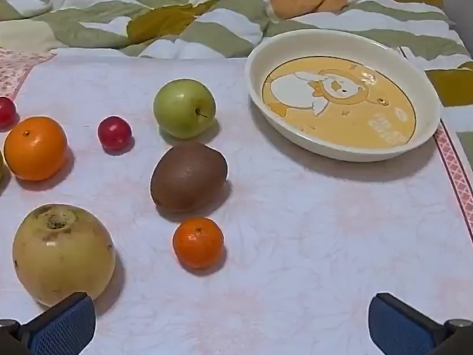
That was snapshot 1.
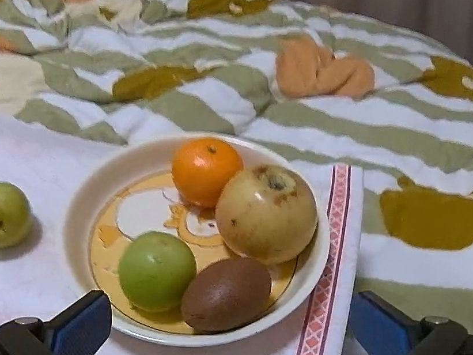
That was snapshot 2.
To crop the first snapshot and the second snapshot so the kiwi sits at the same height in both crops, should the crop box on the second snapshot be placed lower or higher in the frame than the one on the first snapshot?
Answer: lower
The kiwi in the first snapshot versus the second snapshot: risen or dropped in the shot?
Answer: risen
